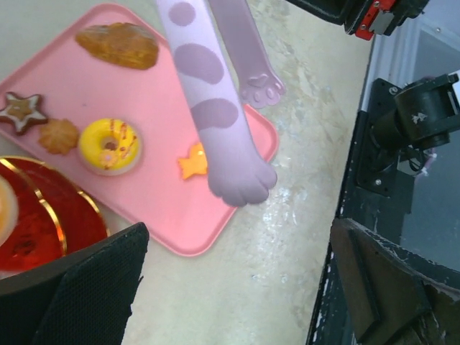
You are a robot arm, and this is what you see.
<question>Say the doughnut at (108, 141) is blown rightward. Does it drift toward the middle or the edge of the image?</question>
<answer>The middle</answer>
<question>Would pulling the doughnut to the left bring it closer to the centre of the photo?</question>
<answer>No</answer>
